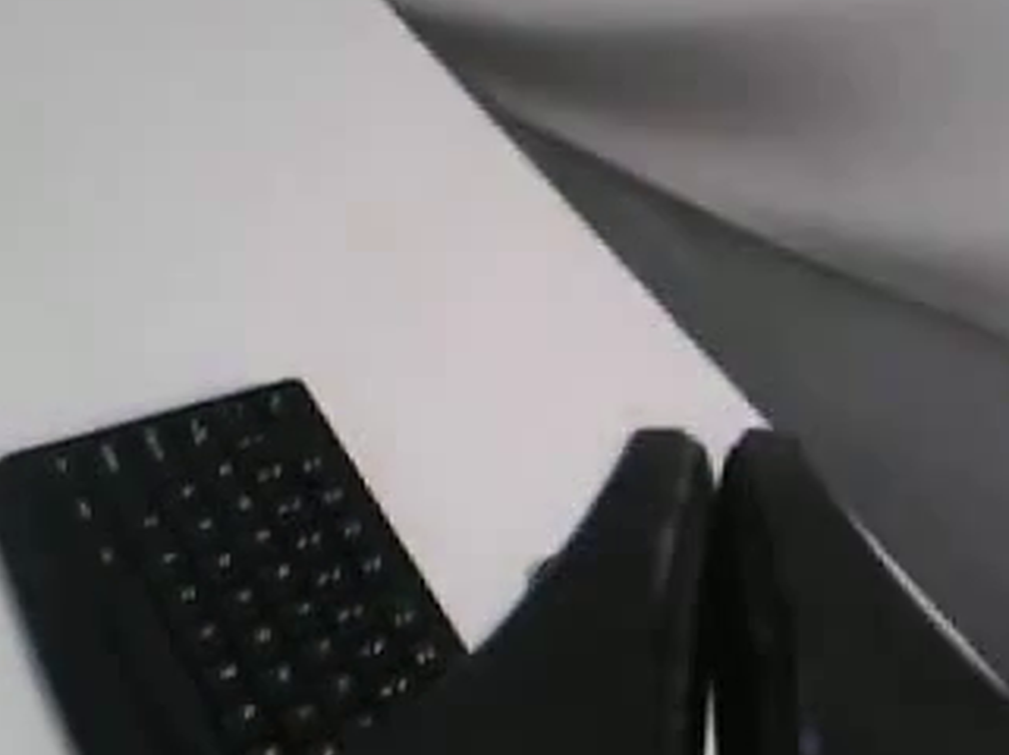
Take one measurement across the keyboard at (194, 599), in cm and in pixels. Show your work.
Actual span ~ 15.2 cm
Opposite edges: (44, 682), (375, 501)
Span in the image = sqrt((375 - 44)**2 + (682 - 501)**2) = 377 px
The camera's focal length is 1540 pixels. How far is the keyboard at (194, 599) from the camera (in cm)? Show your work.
Distance from the camera = focal length * actual span / span in the image = 1540 * 15.2 / 377 = 62.1 cm
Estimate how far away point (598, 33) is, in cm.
104.9
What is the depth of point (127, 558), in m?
0.626
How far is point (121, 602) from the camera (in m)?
0.612
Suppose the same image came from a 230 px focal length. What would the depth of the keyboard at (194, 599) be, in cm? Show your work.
Distance from the camera = focal length * actual span / span in the image = 230 * 15.2 / 377 = 9.3 cm
